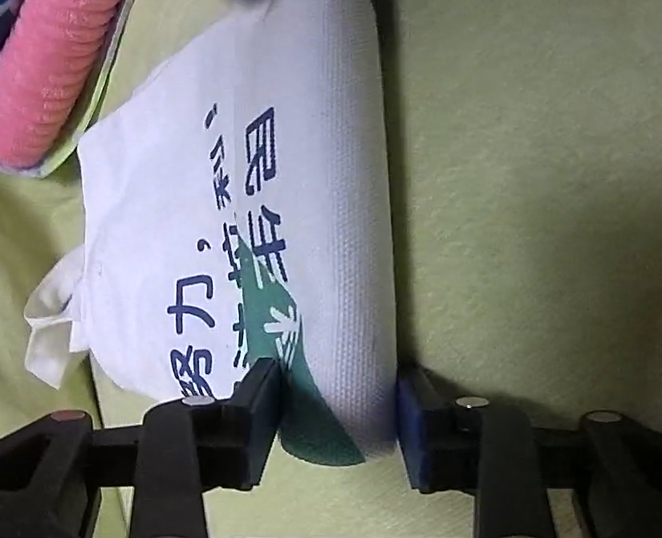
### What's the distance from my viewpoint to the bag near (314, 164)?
15.9 centimeters

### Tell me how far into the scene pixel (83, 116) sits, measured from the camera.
57.6 centimeters

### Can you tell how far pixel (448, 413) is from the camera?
11.6 centimeters

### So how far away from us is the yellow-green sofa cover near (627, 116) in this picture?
11.8 centimeters

